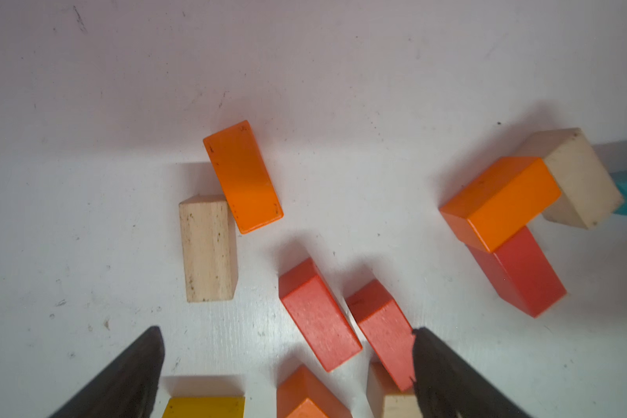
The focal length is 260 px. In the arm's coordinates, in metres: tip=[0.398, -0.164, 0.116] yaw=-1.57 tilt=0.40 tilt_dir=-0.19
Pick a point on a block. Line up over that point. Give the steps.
Block: at (231, 146)
Going straight down, the gripper lands at: (272, 255)
Offset right in the picture ≈ -0.026 m
Offset up in the picture ≈ 0.072 m
Picture right, in the arm's axes = (cos(yaw), sin(yaw)) = (cos(-1.57), sin(-1.57)) = (0.001, -1.000)
Picture up, in the arm's axes = (-sin(yaw), cos(yaw)) = (1.000, 0.001)
Move = offset right × picture right + offset up × picture up = -0.026 × (0.001, -1.000) + 0.072 × (1.000, 0.001) = (0.072, 0.026) m
Target = tip + move = (0.398, -0.164) + (0.072, 0.026) = (0.470, -0.138) m
Length of the move = √(0.072² + 0.026²) = 0.077 m
Already lined up (within 0.02 m)? 0.077 ≥ 0.02, so no
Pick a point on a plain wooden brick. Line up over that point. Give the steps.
Plain wooden brick: at (207, 227)
Going straight down, the gripper lands at: (272, 255)
Offset right in the picture ≈ -0.041 m
Offset up in the picture ≈ 0.027 m
Picture right, in the arm's axes = (cos(yaw), sin(yaw)) = (cos(-1.57), sin(-1.57)) = (0.001, -1.000)
Picture up, in the arm's axes = (-sin(yaw), cos(yaw)) = (1.000, 0.001)
Move = offset right × picture right + offset up × picture up = -0.041 × (0.001, -1.000) + 0.027 × (1.000, 0.001) = (0.027, 0.041) m
Target = tip + move = (0.398, -0.164) + (0.027, 0.041) = (0.425, -0.123) m
Length of the move = √(0.027² + 0.041²) = 0.049 m
Already lined up (within 0.02 m)? 0.049 ≥ 0.02, so no
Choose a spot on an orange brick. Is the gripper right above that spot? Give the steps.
Orange brick: at (514, 189)
Going straight down, the gripper lands at: (272, 255)
Offset right in the picture ≈ 0.152 m
Offset up in the picture ≈ 0.046 m
Picture right, in the arm's axes = (cos(yaw), sin(yaw)) = (cos(-1.57), sin(-1.57)) = (0.001, -1.000)
Picture up, in the arm's axes = (-sin(yaw), cos(yaw)) = (1.000, 0.001)
Move = offset right × picture right + offset up × picture up = 0.152 × (0.001, -1.000) + 0.046 × (1.000, 0.001) = (0.046, -0.152) m
Target = tip + move = (0.398, -0.164) + (0.046, -0.152) = (0.444, -0.316) m
Length of the move = √(0.046² + (-0.152)²) = 0.159 m
Lined up (within 0.02 m)? 0.159 ≥ 0.02, so no
